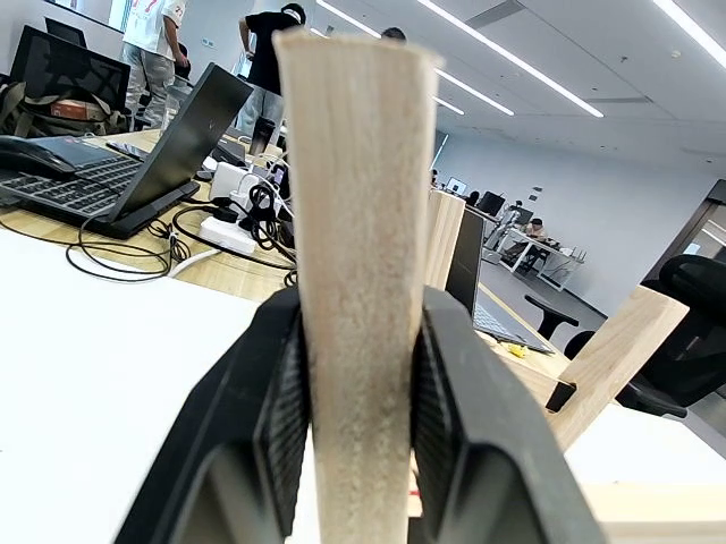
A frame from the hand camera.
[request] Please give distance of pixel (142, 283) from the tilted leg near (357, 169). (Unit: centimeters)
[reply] roughly 40.3 centimeters
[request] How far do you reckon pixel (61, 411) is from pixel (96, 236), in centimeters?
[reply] ~29.1 centimeters
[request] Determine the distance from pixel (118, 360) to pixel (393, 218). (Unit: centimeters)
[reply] 30.8 centimeters
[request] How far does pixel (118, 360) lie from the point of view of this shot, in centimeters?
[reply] Roughly 28.1 centimeters from the viewpoint.
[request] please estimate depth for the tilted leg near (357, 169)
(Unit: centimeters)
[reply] Roughly 6.1 centimeters from the viewpoint.
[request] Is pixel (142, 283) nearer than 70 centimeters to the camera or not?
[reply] yes
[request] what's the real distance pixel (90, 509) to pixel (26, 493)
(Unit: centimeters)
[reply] It comes to 3.3 centimeters.
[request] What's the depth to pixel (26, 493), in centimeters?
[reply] Somewhere near 18.0 centimeters.
